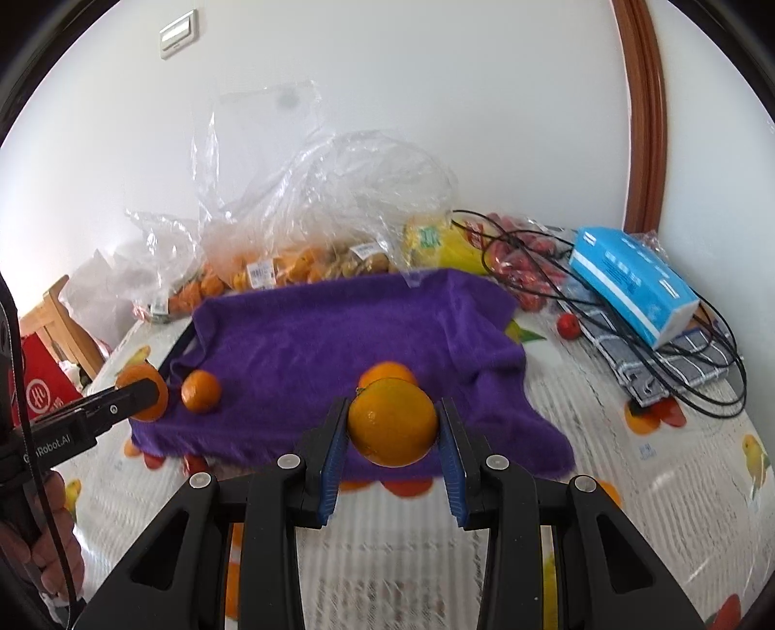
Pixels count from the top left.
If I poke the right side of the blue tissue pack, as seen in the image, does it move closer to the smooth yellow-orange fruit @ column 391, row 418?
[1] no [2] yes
2
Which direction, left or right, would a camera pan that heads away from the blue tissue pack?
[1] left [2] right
1
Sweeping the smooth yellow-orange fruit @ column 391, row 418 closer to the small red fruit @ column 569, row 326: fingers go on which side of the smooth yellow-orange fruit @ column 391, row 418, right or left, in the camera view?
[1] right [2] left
2
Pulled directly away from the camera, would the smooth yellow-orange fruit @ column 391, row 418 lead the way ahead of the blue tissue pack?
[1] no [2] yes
1
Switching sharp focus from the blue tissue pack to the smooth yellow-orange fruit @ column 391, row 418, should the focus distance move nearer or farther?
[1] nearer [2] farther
1
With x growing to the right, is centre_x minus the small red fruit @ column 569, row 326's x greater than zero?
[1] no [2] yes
1
